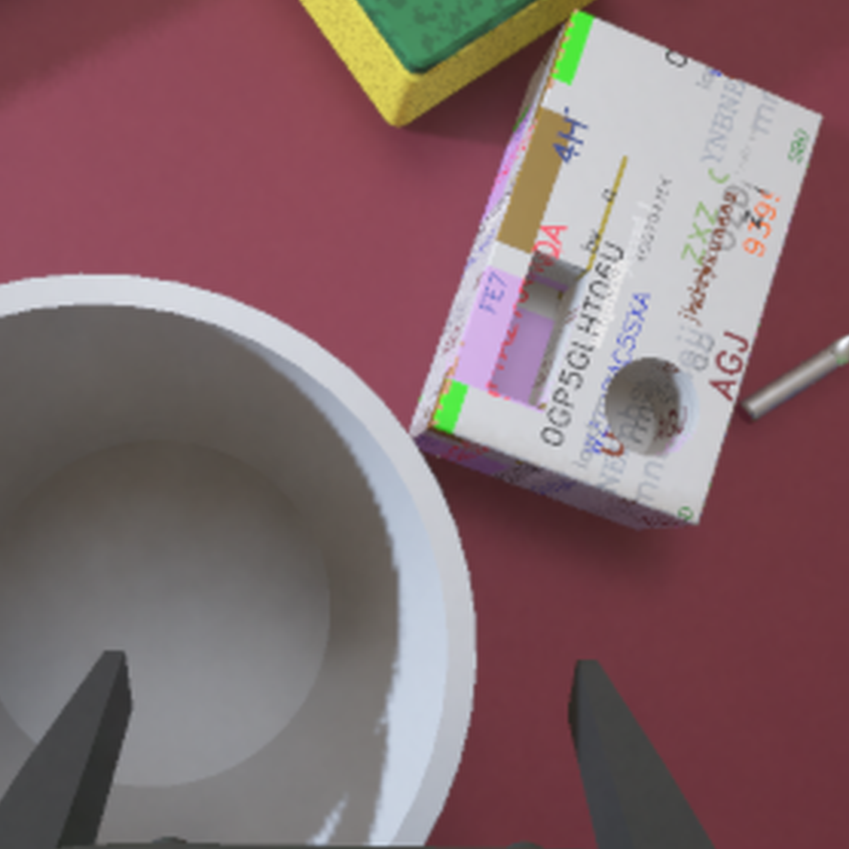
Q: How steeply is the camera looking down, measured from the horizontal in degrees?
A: 76
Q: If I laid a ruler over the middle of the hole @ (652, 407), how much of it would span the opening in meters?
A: 0.02
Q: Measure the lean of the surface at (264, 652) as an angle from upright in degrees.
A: 90
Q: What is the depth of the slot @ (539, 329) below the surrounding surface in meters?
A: 0.02
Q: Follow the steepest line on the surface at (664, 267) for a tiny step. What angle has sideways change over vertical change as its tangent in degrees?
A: 90
